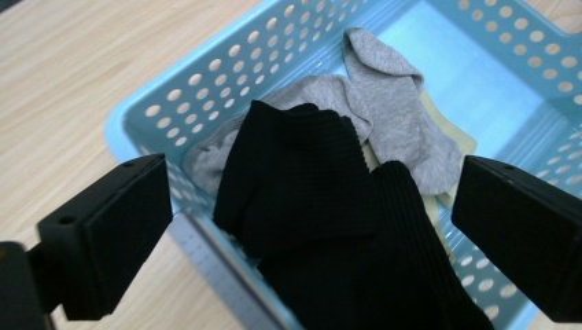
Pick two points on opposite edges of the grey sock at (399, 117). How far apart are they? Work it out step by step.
Actual span ≈ 14.7 cm
Endpoints: (354, 27), (438, 193)
Apparent span = √((438 − 354)² + (193 − 27)²) = 186 px
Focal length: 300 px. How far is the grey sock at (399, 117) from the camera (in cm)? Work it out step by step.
Depth = focal length × actual span ÷ apparent span = 300 × 14.7 ÷ 186 = 23.7 cm
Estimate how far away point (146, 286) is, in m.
0.210
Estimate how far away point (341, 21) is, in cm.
25.0
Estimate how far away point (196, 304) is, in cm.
20.8
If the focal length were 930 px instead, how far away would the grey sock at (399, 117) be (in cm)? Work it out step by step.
Depth = focal length × actual span ÷ apparent span = 930 × 14.7 ÷ 186 = 73.5 cm
